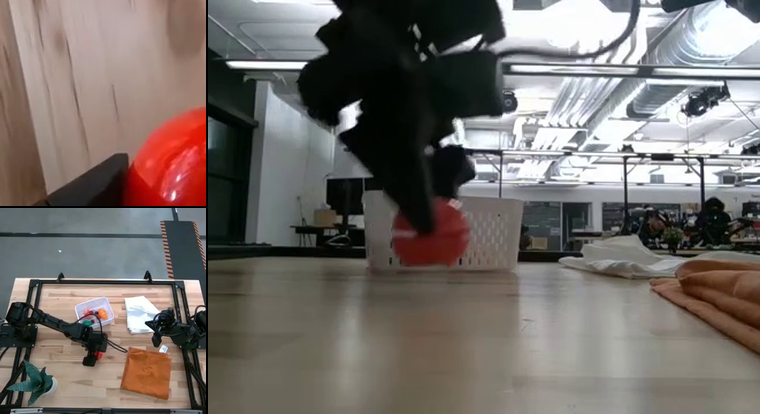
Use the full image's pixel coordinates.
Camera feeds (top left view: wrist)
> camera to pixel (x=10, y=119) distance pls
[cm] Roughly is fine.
It's about 14 cm away.
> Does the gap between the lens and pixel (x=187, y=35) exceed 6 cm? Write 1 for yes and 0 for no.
1
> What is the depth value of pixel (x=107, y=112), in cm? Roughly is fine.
Around 14 cm.
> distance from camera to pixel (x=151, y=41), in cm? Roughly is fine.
Estimated at 14 cm.
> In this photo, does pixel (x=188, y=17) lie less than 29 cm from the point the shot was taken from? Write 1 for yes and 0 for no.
1
